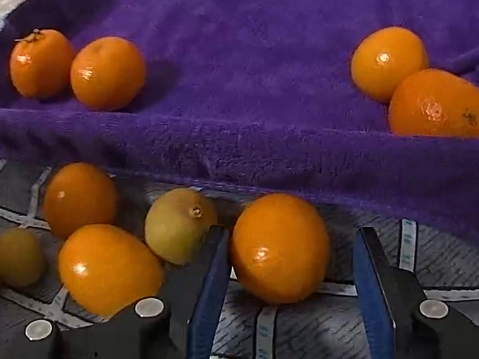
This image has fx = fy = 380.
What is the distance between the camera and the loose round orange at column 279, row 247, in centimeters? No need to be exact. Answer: The depth is 10 centimeters.
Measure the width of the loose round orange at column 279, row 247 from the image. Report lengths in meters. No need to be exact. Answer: I'd estimate 0.03 meters.
